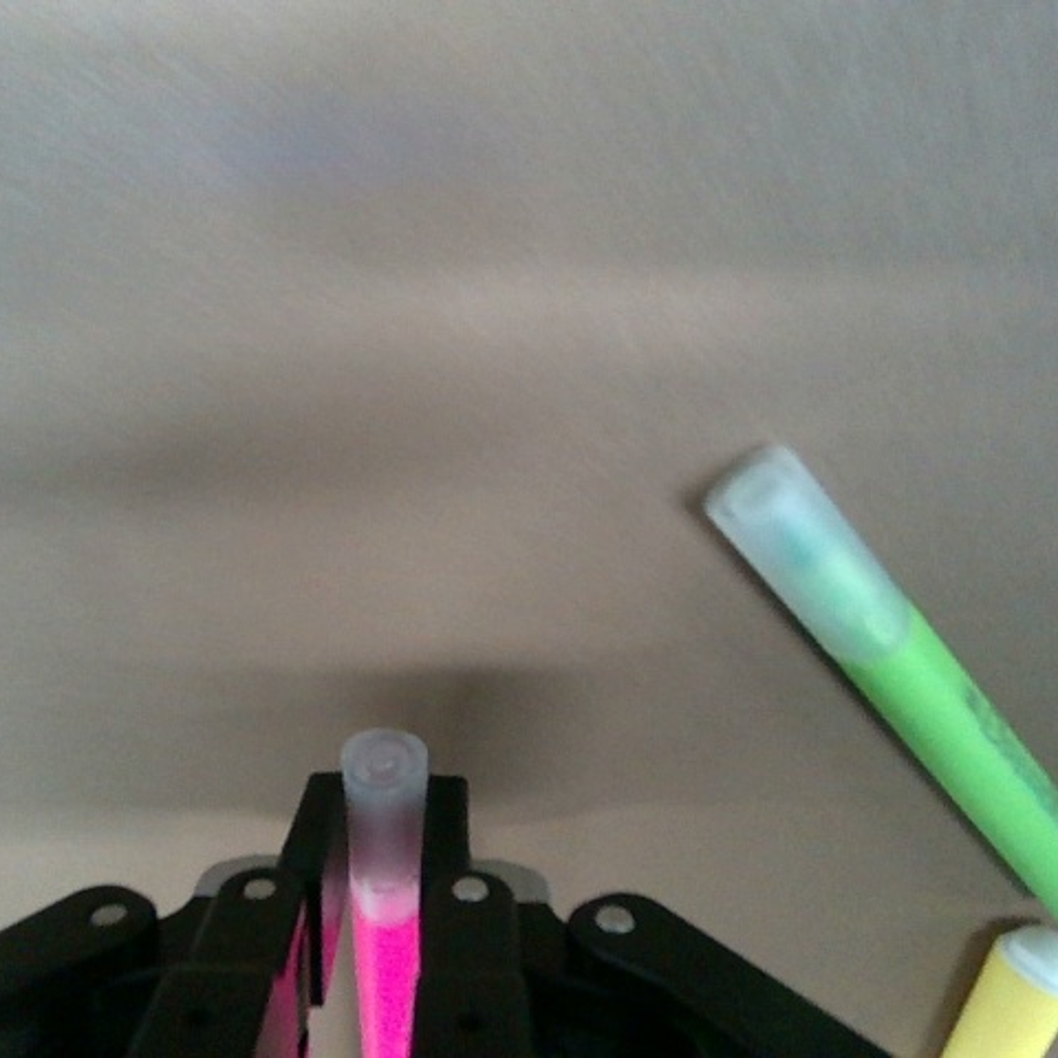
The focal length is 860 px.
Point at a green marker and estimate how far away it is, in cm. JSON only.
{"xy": [929, 695], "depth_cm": 15.6}
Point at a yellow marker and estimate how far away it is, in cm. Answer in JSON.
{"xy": [1017, 1003], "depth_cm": 18.6}
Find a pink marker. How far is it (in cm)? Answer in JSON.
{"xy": [384, 929], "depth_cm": 15.7}
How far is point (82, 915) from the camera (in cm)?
10.9
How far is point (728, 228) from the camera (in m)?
0.122
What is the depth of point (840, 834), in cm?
17.9
